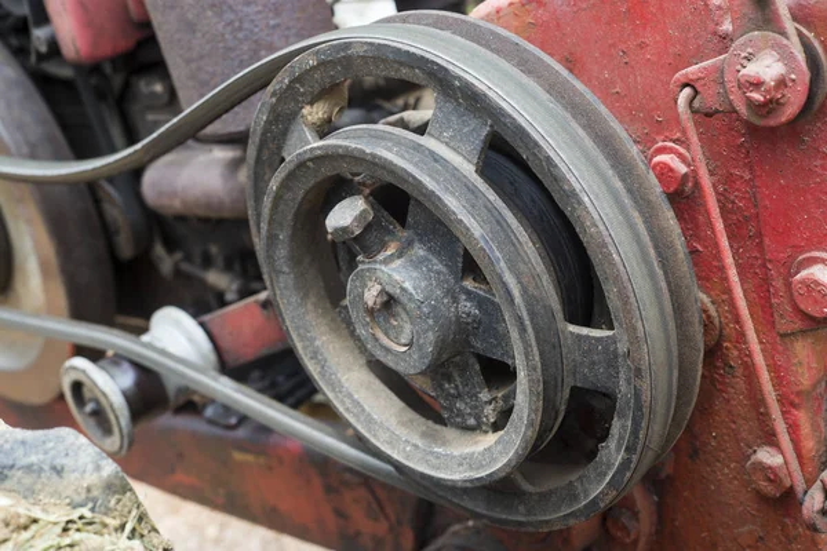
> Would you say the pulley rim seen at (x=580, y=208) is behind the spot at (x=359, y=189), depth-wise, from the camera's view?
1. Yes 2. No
2. No
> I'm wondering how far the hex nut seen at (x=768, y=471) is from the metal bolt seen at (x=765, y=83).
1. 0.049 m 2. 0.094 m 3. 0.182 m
3. 0.182 m
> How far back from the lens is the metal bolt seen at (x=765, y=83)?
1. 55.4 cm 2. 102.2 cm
1. 55.4 cm
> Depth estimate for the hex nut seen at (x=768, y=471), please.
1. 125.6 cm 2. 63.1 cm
2. 63.1 cm
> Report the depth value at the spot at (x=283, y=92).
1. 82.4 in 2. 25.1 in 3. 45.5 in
2. 25.1 in
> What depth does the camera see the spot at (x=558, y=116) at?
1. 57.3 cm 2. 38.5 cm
1. 57.3 cm
